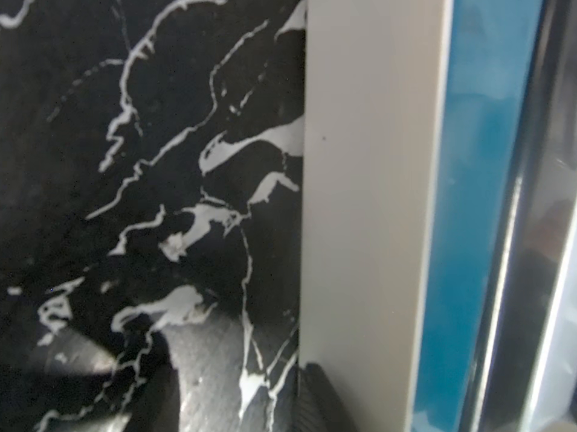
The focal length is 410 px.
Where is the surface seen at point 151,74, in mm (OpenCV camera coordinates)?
(-27, -26, 74)

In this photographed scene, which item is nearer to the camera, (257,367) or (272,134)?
(272,134)

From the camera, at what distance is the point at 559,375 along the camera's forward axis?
133 mm

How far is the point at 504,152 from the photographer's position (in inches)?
3.12

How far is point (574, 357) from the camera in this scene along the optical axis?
0.443ft

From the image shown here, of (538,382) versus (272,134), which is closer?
(272,134)

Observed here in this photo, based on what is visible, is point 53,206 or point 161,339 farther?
point 161,339

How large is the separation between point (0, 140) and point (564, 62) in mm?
103

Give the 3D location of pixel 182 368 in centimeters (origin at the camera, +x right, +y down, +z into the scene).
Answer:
(-2.6, 3.4, 10.1)

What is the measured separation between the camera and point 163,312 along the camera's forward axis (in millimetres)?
93

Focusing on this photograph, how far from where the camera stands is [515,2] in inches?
2.66

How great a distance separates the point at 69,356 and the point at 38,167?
0.126 feet

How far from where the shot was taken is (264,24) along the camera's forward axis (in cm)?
8.3

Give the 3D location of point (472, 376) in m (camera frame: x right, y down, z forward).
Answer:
(0.040, 0.032, 0.101)

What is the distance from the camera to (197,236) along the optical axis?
0.091 meters

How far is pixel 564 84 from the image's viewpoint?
3.21 inches

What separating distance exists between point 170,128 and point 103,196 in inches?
0.72

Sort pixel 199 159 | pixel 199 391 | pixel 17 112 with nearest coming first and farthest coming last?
1. pixel 17 112
2. pixel 199 159
3. pixel 199 391

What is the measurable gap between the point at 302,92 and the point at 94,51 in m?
0.046

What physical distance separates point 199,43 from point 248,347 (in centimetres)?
7.3

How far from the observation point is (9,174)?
2.61 inches

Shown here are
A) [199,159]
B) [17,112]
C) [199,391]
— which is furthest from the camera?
[199,391]
